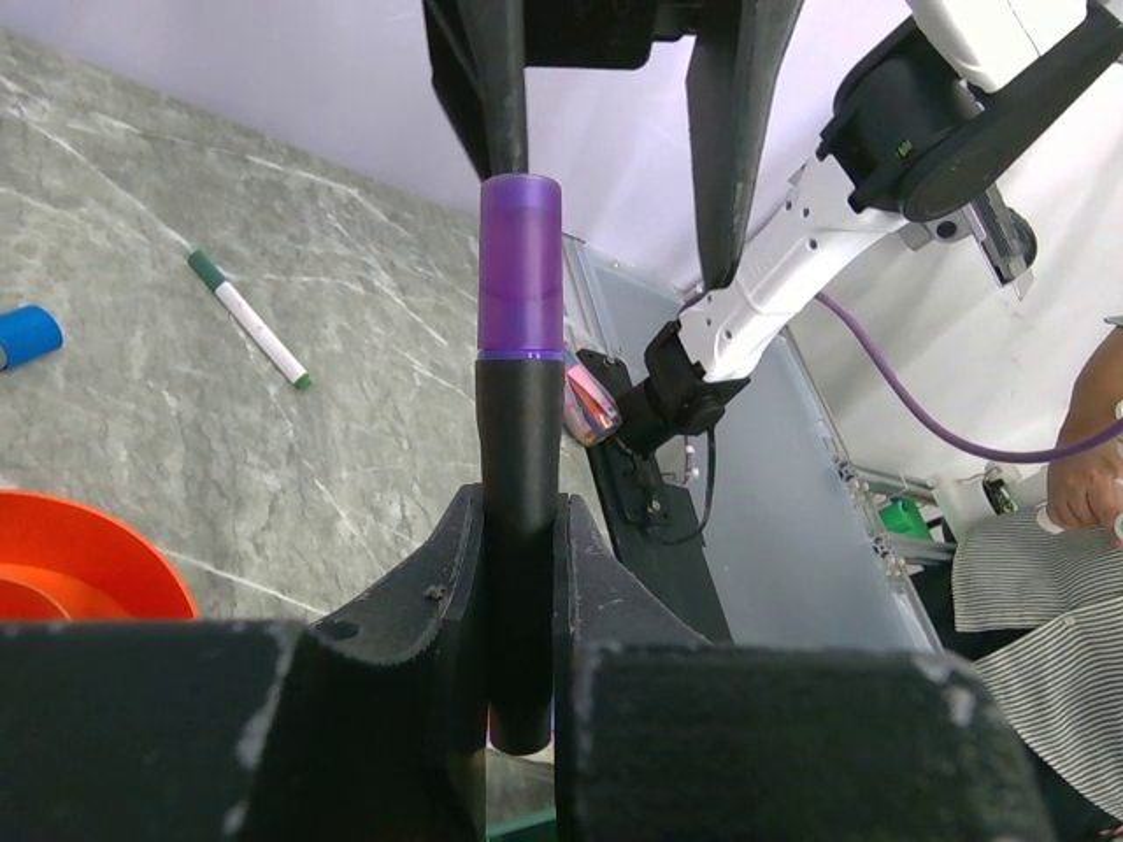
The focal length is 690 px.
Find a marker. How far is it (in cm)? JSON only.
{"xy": [207, 272], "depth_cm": 48.0}
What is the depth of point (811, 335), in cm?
129.6
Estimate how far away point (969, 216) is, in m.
0.703
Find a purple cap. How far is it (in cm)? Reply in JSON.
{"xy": [520, 206], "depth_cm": 11.8}
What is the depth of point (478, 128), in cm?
16.8
